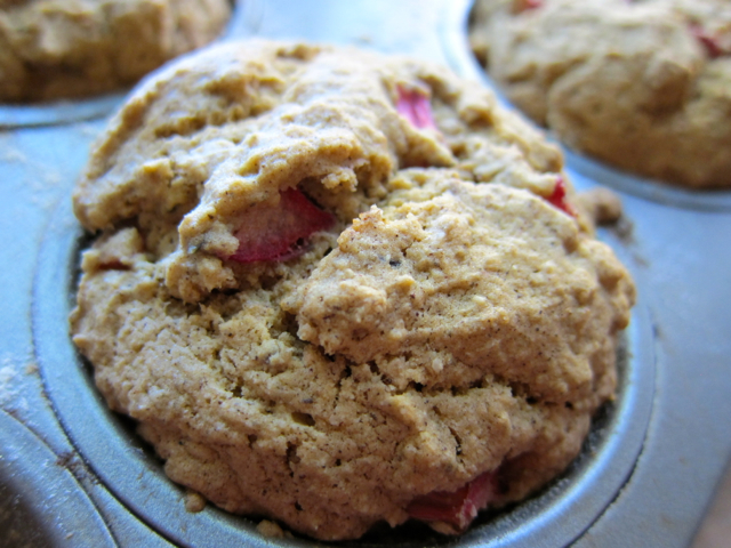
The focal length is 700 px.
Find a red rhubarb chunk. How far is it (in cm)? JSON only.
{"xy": [279, 228], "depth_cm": 8.4}
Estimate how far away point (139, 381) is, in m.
0.083
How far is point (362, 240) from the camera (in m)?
0.081
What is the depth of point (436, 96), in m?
0.106
